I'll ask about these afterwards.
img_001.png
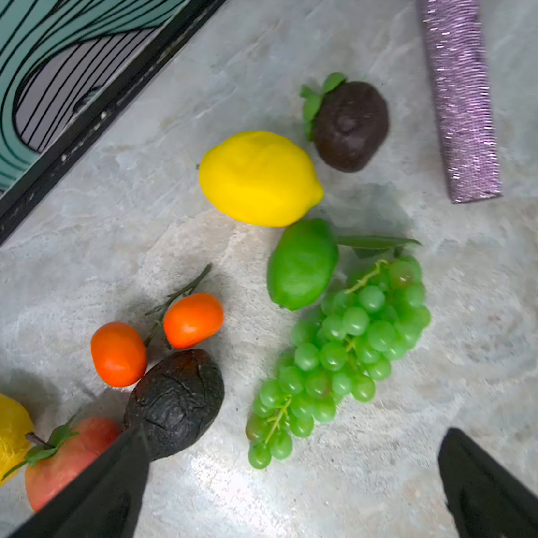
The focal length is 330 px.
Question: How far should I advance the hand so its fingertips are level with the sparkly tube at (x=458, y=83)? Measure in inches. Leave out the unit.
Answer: 8.8

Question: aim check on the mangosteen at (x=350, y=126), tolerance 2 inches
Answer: no

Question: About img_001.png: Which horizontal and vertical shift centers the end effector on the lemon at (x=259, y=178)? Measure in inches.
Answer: left 0.7, then up 1.4

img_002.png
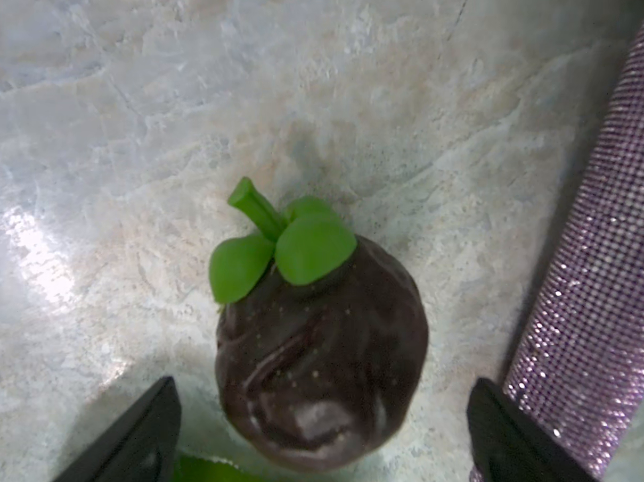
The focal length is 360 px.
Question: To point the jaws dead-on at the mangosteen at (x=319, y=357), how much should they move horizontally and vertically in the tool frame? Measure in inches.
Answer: right 0.0, then up 0.8

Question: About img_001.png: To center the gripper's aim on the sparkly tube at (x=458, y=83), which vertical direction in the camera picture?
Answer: up

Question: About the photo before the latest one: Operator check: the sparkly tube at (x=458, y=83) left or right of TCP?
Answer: right

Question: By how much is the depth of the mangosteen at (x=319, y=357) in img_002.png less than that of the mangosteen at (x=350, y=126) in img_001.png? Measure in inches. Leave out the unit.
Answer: 5.7

